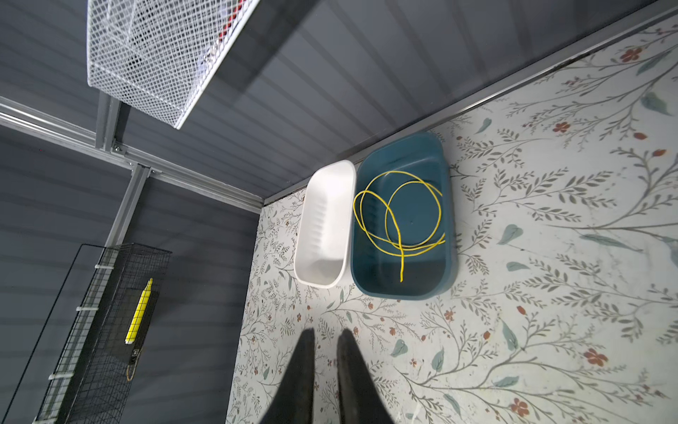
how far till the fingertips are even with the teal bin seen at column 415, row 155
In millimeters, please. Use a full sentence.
The gripper's remaining advance to be level with the teal bin seen at column 415, row 155 is 359 mm.
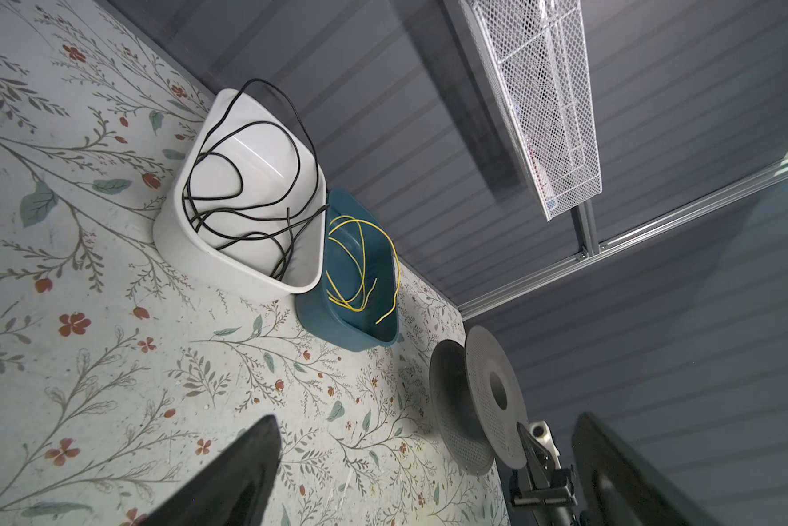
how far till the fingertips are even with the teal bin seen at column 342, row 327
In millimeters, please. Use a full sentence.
The gripper's remaining advance to be level with the teal bin seen at column 342, row 327 is 241 mm.
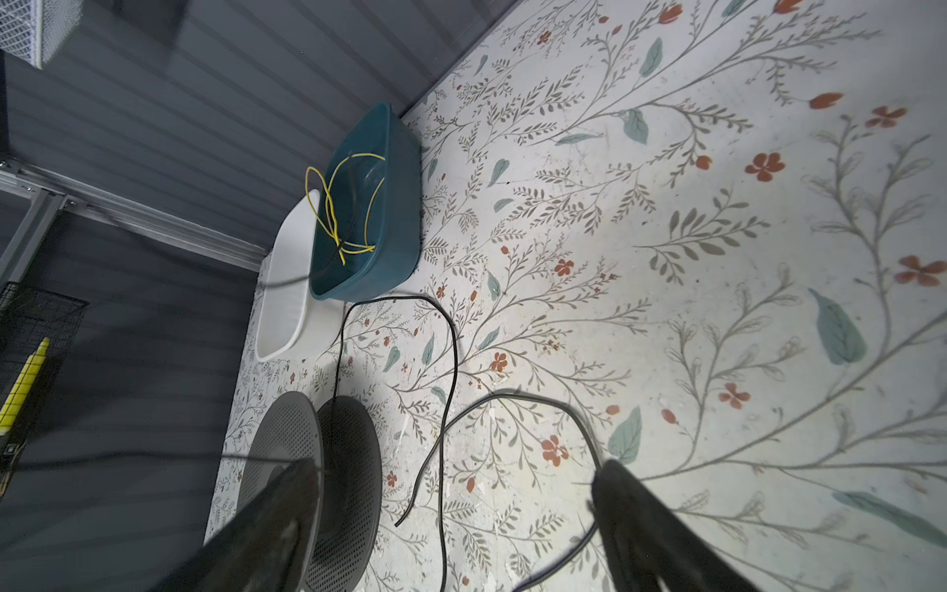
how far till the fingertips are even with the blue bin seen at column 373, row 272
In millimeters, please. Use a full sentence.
The gripper's remaining advance to be level with the blue bin seen at column 373, row 272 is 266 mm.
